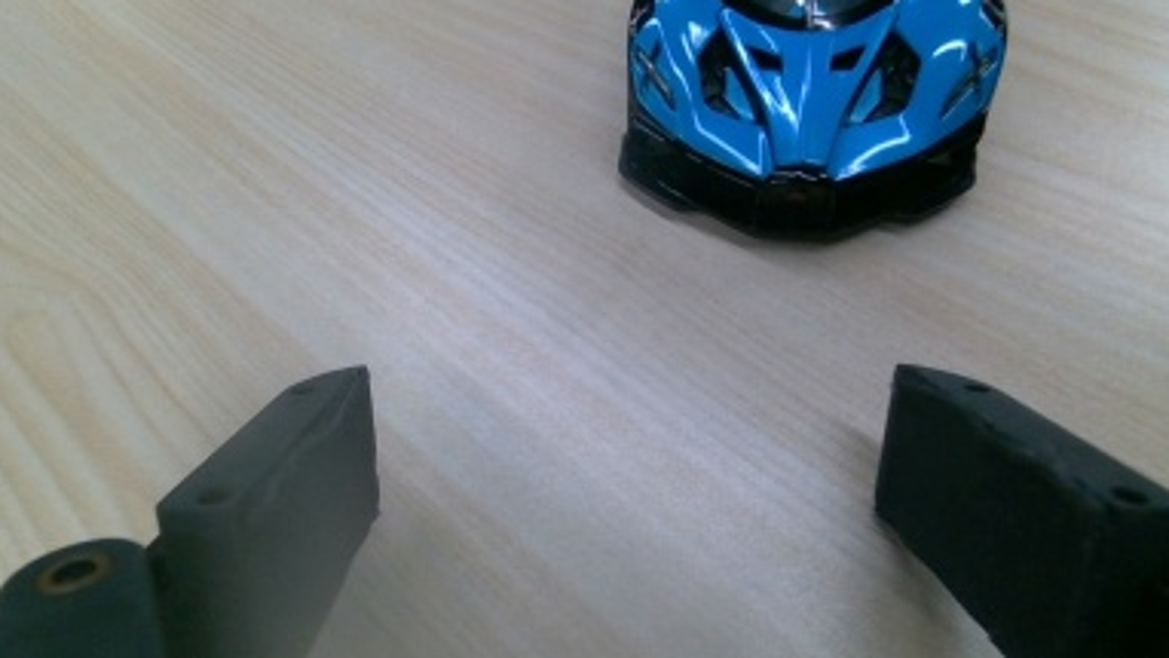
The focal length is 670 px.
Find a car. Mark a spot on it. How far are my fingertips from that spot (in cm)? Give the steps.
Where the fingertips would meet: at (620, 399), depth ≈ 11.2 cm
Car: at (809, 96), depth ≈ 11.7 cm
Ahead = object depth − fingertip depth = 11.7 − 11.2 = 0.5 cm
Right of the fingertips ≈ 3.4 cm
Down from the fingertips ≈ -5.3 cm
Total distance = √(ahead² + right² + down²) = √(0.5² + 3.4² + (-5.3)²) = 6.3 cm
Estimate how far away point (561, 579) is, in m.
0.10
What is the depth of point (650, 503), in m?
0.11
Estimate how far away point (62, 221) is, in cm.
15.2
